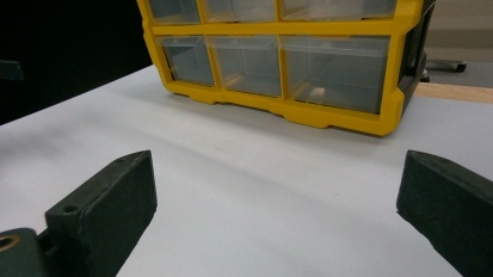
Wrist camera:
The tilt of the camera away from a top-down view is 58°.
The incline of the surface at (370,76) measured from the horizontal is 88°.
